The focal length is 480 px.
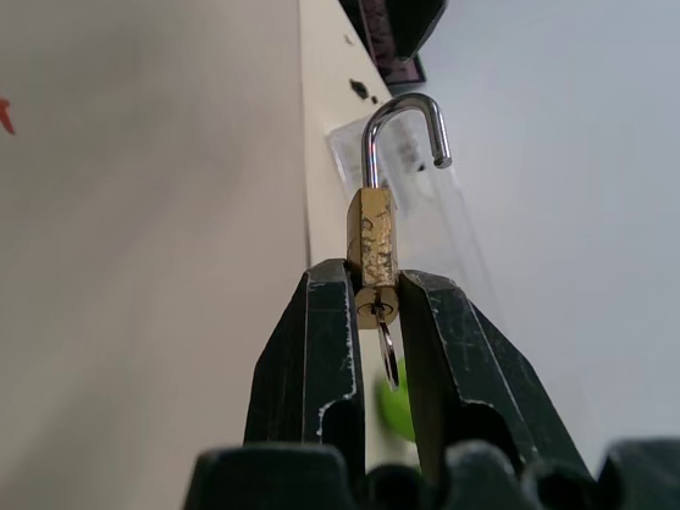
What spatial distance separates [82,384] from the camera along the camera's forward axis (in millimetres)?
141

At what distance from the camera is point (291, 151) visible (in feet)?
1.162

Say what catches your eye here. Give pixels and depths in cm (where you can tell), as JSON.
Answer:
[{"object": "small brass padlock", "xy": [375, 240], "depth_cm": 10.3}, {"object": "key", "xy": [387, 351]}]

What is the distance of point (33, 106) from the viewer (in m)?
0.156

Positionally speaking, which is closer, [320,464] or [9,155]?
[320,464]

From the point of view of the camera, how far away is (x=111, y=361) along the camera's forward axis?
0.152m

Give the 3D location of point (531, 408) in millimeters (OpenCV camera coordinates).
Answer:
(25, 20, 62)

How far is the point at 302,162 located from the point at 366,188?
0.264m

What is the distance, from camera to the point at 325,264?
0.320 feet

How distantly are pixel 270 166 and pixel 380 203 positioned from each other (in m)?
0.210

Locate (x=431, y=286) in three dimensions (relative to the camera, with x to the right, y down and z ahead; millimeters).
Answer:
(16, 6, 86)

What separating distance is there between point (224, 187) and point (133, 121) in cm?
5.9

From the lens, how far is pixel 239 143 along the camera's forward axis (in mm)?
280

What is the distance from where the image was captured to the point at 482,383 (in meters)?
0.064

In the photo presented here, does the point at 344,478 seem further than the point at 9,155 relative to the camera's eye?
No

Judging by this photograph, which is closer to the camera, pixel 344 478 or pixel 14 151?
pixel 344 478

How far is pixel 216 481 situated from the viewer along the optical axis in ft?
0.174

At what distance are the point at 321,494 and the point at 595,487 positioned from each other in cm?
3.2
